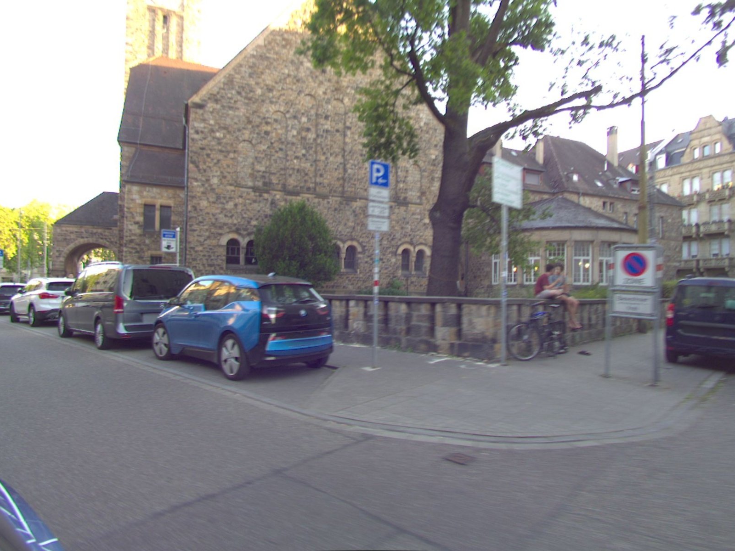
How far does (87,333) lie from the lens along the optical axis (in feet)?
37.0

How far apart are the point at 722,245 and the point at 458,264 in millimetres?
49174

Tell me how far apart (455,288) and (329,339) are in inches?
302

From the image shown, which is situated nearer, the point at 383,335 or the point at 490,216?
the point at 383,335

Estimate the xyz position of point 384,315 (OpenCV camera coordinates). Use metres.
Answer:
(0.35, 0.83, 9.74)

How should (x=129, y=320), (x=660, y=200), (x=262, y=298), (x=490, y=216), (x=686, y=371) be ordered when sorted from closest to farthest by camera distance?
(x=262, y=298), (x=686, y=371), (x=129, y=320), (x=490, y=216), (x=660, y=200)

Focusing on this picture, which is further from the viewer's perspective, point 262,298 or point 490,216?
point 490,216

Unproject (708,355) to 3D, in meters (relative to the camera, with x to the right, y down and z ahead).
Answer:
(7.93, 1.81, 10.54)

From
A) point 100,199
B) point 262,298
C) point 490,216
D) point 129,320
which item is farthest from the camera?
point 100,199

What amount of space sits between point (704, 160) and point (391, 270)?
44.1 metres

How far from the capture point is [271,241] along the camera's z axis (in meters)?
23.4

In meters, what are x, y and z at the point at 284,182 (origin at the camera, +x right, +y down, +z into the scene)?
(-4.74, -5.13, 26.12)

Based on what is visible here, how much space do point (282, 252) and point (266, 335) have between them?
17281mm

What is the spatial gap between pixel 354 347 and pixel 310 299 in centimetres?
293

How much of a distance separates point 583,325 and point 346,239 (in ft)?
60.6

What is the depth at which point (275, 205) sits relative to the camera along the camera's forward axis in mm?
25764

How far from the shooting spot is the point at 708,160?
5006cm

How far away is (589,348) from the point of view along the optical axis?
34.4 ft

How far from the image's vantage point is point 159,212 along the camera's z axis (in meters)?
25.9

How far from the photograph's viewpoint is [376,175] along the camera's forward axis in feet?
24.9

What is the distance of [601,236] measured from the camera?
87.4ft

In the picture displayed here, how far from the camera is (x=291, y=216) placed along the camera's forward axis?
24067 mm

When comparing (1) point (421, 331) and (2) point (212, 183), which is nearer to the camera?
(1) point (421, 331)
